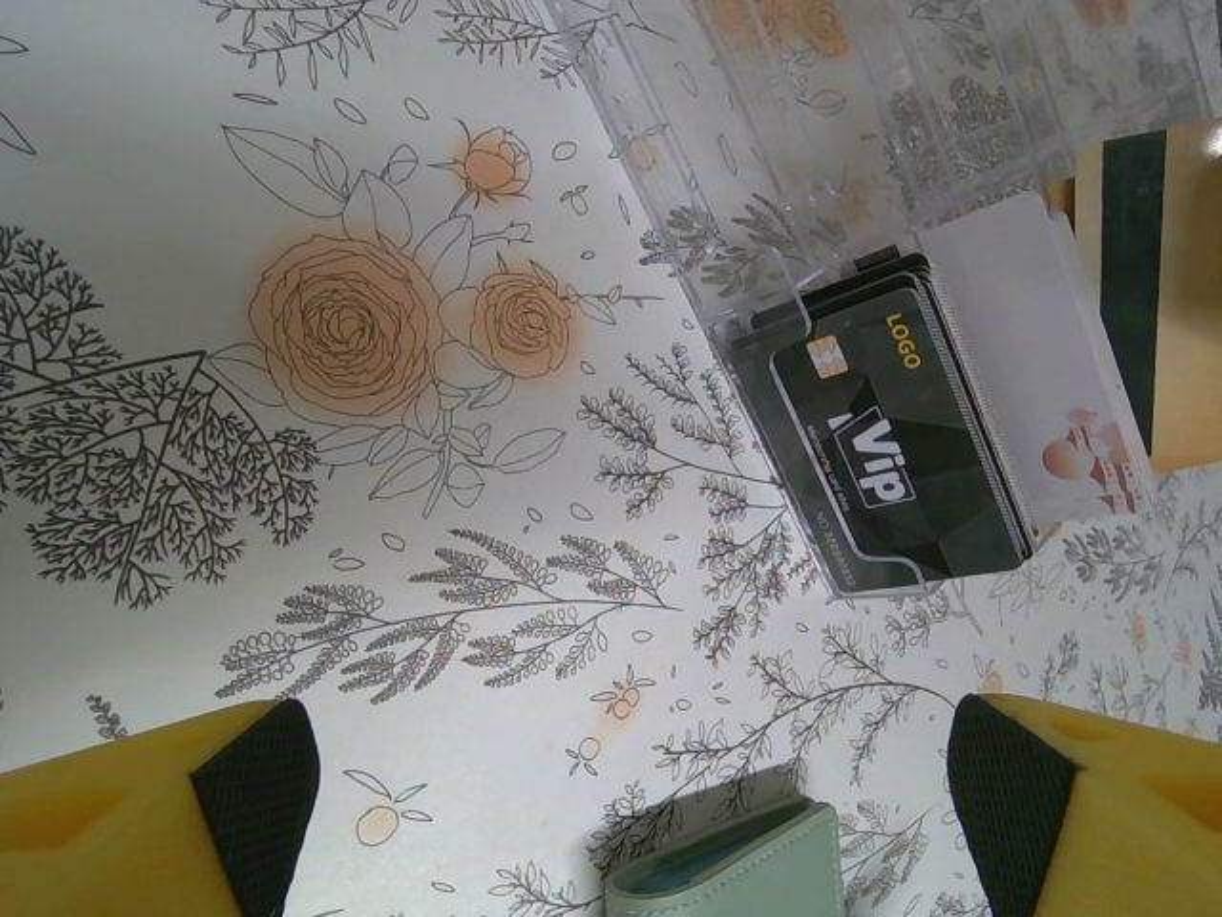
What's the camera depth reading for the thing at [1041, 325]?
19.7 centimeters
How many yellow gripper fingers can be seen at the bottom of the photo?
Two yellow gripper fingers can be seen.
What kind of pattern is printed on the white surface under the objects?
Flowers, leaves and branches
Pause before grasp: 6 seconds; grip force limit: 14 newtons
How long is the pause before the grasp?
6 seconds
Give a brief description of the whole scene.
A gripper with yellow and black fingers hangs over a white surface printed with line-drawn plants and orange flowers. A clear plastic holder with a stack of dark cards sits toward the upper right, next to a pale card-like item with a reddish design. Part of a light green stitched item shows at the bottom.
